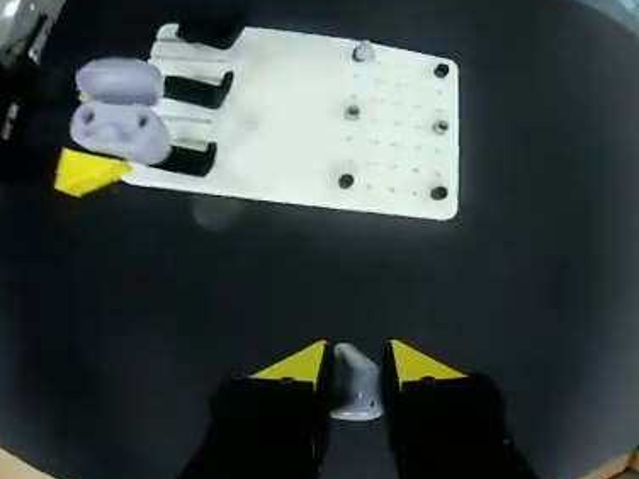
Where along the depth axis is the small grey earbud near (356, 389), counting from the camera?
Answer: The depth is 3.8 in.
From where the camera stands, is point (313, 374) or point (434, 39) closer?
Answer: Should be point (313, 374).
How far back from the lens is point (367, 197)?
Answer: The depth is 11.4 in.
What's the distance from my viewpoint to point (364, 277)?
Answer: It's 11.5 in away.
